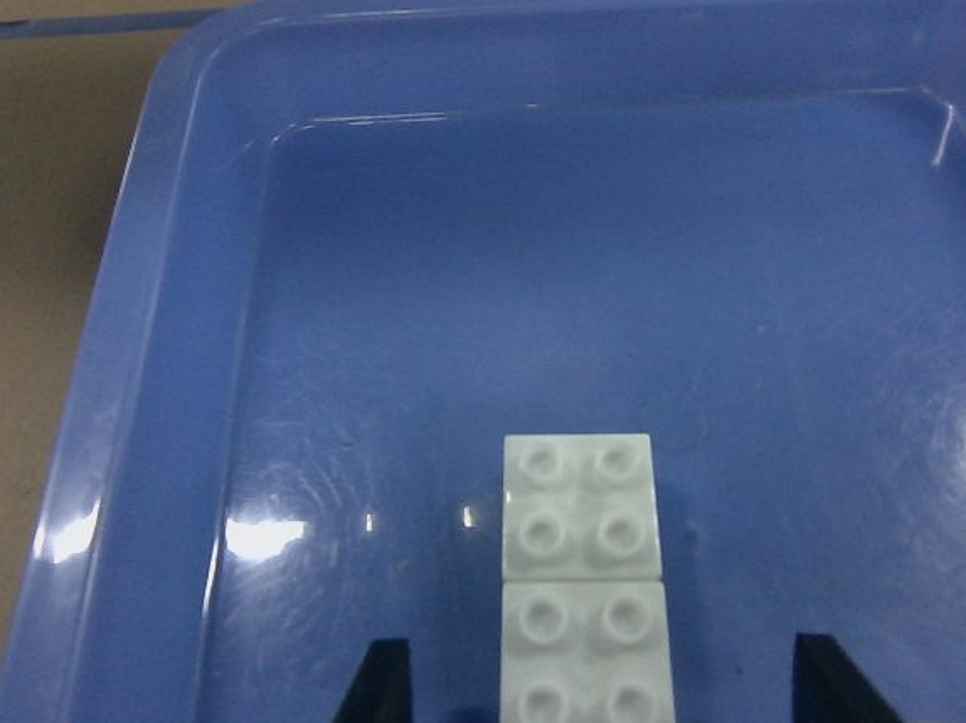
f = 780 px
Q1. I'm trying to aim at the blue tray at (753, 226) — tell me the sideways and up/down shift. Tell me briefly.
A1. Just 4.9 cm to the right and 9.9 cm up.

Q2. Along the direction of approach, how far does the blue tray at (753, 226) lie ahead of the tips? Tell me briefly.
A2. About 7.4 cm along the axis.

